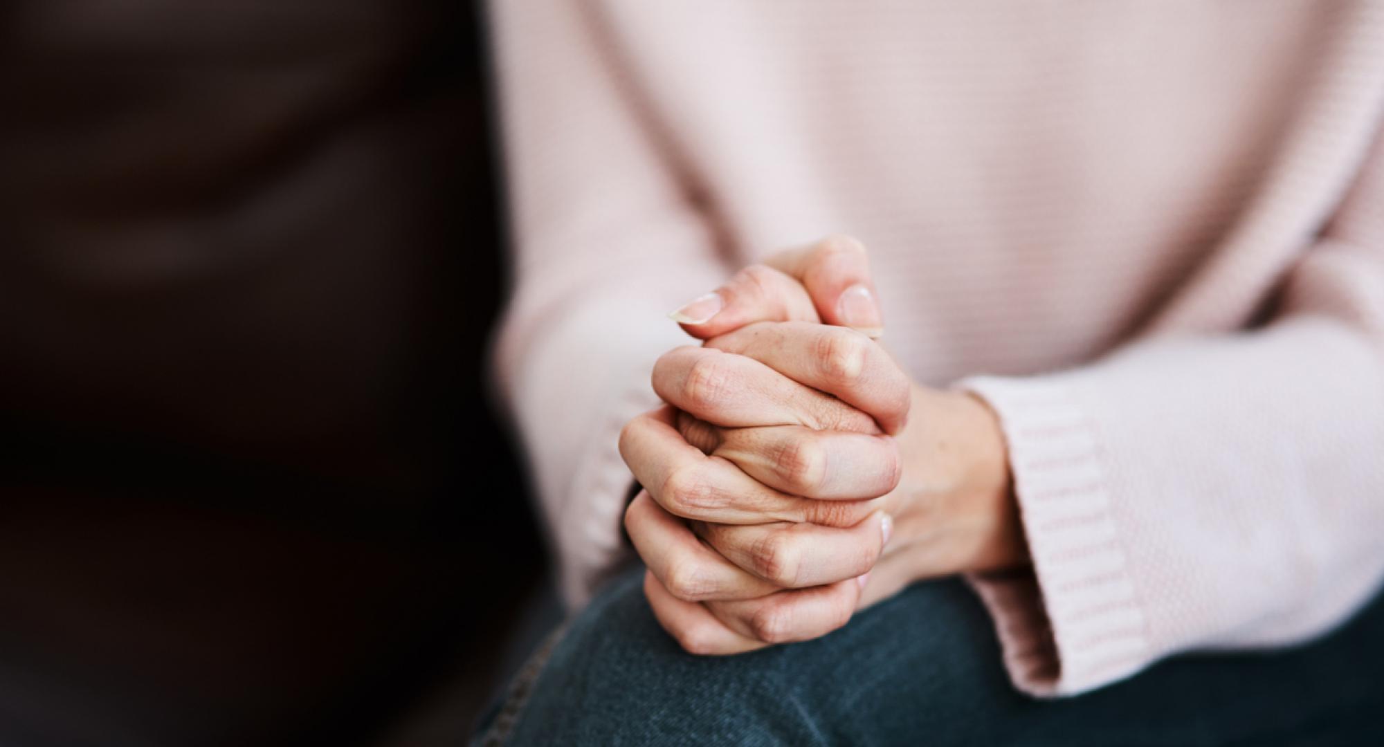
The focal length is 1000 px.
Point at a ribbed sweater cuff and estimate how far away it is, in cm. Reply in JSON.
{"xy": [1064, 548], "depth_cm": 28.6}
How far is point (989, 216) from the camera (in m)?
0.41
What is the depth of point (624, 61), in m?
0.40
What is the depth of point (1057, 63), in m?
0.39
